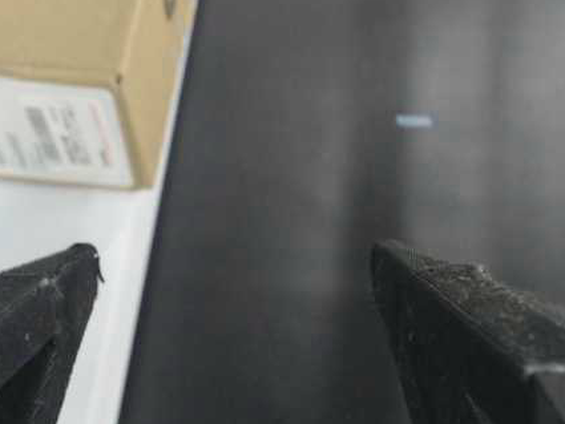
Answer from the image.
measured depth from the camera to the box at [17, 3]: 12.4 inches
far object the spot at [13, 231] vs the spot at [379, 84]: the spot at [379, 84]
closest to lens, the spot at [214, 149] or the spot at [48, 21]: the spot at [48, 21]
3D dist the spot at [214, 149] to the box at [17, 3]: 4.6 inches
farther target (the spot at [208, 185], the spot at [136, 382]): the spot at [208, 185]
